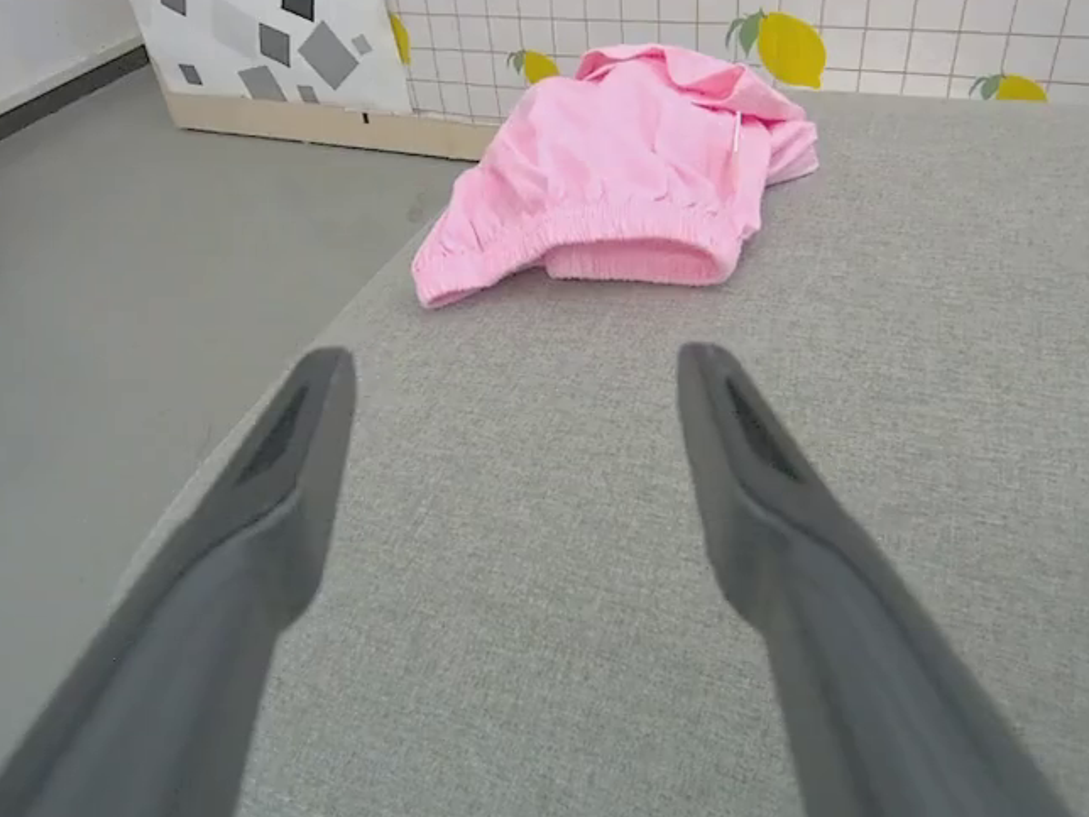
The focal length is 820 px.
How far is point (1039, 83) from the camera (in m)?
0.90
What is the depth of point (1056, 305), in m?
0.32
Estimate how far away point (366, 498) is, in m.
0.32
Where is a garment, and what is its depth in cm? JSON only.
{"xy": [640, 151], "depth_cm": 37.5}
